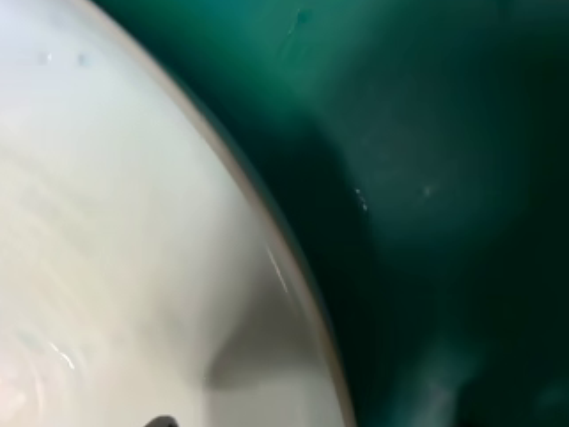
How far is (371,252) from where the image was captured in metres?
0.093

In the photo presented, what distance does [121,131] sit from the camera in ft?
0.340

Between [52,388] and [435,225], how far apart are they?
3.43 inches

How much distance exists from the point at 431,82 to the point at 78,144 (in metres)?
0.064

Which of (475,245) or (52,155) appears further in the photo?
(52,155)

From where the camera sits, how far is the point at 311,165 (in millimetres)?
94

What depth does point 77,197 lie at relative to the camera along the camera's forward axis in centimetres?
11.0

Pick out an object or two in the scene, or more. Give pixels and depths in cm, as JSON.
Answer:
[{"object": "plate", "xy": [15, 243], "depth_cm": 11.8}]

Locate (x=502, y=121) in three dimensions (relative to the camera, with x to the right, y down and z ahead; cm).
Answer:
(3.1, -1.3, 8.2)

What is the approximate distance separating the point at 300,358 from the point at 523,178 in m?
0.048

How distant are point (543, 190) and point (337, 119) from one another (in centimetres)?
3.2

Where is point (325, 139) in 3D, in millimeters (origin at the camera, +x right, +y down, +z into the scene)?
(7, -12, 92)

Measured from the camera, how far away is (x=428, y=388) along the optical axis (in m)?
0.095

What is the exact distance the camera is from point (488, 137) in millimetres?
83

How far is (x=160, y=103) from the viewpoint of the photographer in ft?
0.328

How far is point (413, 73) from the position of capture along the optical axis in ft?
0.279

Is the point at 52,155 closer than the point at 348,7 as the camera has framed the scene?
No
